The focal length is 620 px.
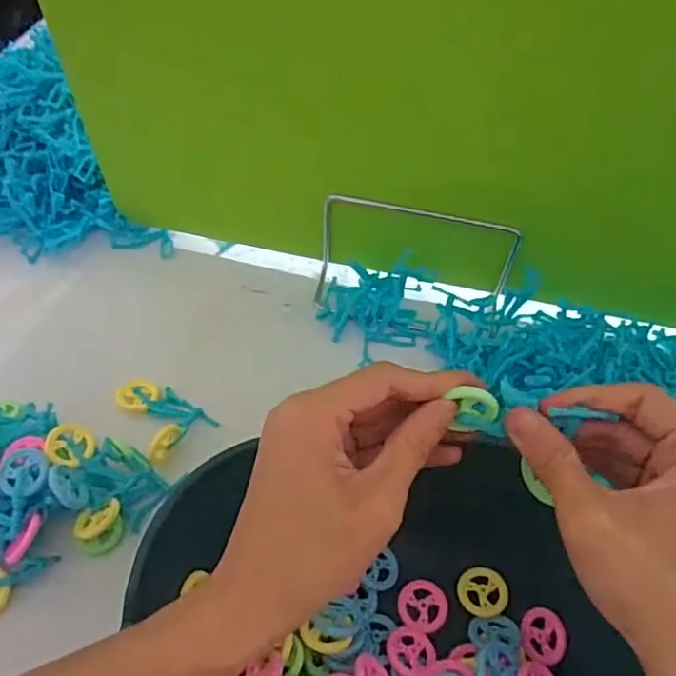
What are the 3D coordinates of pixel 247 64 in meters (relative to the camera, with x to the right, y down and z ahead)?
(-0.086, -0.259, 0.582)

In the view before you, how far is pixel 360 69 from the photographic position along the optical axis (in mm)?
634

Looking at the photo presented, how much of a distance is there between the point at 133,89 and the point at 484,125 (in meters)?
0.35

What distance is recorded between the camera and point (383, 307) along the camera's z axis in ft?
1.61

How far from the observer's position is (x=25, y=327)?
496 millimetres

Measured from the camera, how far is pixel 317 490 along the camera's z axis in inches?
9.25

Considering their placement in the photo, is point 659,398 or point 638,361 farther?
point 638,361

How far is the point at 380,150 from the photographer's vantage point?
0.66 m

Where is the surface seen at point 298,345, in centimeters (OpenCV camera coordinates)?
(-3.1, 0.6, 48.7)

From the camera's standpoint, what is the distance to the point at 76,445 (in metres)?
0.40

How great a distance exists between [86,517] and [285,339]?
0.19 metres

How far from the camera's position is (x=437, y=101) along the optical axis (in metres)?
0.65

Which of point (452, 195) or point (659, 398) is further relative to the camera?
point (452, 195)

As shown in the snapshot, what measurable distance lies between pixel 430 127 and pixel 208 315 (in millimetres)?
330

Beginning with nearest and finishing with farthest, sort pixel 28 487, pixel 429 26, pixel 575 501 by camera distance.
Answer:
pixel 575 501 → pixel 28 487 → pixel 429 26

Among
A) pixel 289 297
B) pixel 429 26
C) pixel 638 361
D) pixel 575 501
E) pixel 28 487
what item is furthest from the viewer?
pixel 429 26

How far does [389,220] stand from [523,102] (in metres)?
0.20

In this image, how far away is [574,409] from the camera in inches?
10.41

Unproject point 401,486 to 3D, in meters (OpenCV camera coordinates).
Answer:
(0.026, 0.060, 0.250)

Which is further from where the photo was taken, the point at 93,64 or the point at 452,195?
the point at 452,195

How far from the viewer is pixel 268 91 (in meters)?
0.60

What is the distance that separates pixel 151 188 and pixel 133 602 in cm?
37.4

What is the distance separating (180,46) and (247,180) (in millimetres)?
139
